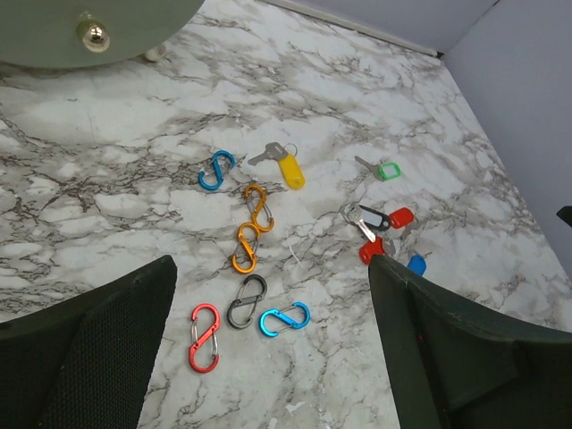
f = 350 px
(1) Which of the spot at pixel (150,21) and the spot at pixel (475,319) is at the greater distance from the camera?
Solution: the spot at pixel (150,21)
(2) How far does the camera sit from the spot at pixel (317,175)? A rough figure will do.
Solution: 42 cm
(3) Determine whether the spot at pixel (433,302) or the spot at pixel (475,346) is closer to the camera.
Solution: the spot at pixel (475,346)
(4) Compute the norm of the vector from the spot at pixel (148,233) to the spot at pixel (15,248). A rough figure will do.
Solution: 9 cm
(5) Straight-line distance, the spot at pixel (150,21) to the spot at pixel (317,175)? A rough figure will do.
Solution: 23 cm
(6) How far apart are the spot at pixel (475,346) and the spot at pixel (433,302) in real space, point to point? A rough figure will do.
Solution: 2 cm
